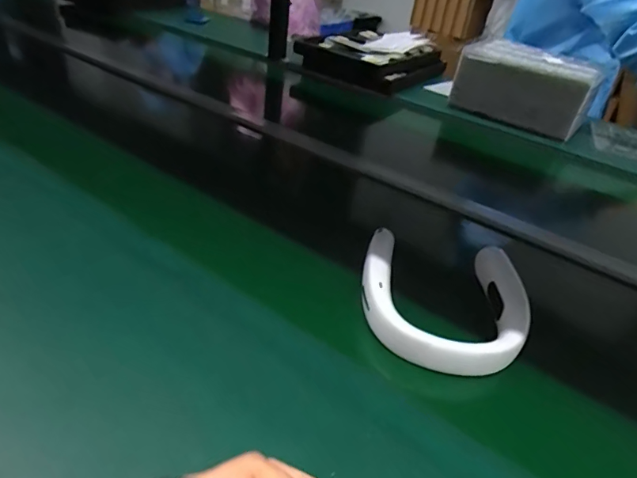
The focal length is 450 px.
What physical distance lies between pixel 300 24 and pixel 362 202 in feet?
2.891

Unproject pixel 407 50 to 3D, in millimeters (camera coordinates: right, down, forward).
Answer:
(286, -606, 1459)

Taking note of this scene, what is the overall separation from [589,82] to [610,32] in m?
0.198

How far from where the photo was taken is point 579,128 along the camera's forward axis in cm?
126.4

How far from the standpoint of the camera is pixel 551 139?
1.196m

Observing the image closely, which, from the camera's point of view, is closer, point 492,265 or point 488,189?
point 492,265

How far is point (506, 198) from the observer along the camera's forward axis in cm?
130.9

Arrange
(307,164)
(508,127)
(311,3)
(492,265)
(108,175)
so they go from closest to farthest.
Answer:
1. (492,265)
2. (108,175)
3. (508,127)
4. (307,164)
5. (311,3)

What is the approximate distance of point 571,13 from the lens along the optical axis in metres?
1.308

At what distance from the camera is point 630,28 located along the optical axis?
1.142 meters

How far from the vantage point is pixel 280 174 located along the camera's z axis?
1.936 metres

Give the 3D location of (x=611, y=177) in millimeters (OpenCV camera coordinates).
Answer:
(801, -168, 1258)

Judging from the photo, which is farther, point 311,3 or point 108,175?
point 311,3

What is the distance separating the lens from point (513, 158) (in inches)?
50.08

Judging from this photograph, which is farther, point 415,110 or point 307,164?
point 307,164

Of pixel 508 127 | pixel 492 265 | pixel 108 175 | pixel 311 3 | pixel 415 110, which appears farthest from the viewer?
pixel 311 3

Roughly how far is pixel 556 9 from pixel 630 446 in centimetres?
127.0

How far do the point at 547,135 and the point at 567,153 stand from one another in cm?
6.8

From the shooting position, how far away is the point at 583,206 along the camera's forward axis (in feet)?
4.353

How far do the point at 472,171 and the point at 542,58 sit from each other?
34.7 centimetres

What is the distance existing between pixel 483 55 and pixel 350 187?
90.6cm

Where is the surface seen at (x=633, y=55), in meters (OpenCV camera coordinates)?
(0.797, -0.466, 1.165)

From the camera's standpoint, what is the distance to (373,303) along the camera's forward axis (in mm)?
523
